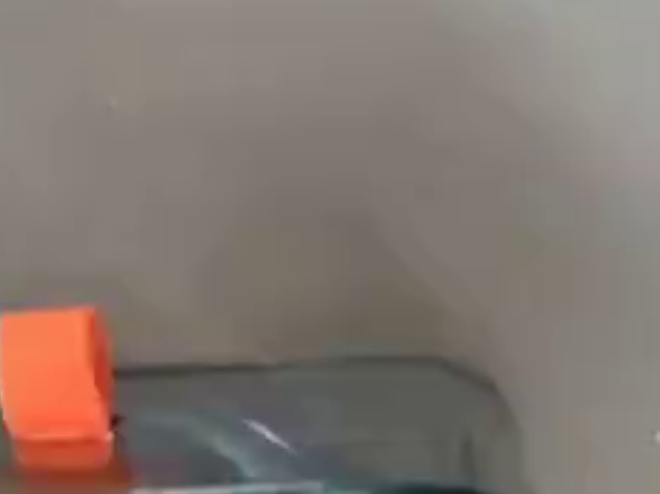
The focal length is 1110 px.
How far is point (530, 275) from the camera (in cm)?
26.8
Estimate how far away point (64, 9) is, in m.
0.254
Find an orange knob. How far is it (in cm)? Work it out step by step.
Position in the image: (55, 378)
Opposite edges: (52, 309), (52, 469)
Apparent size = 469 - 309 = 160 px
Actual size: about 2.3 cm
Depth = focal length * actual size / apparent size = 1110 * 2.3 / 160 = 16.0 cm
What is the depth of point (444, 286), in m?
0.272
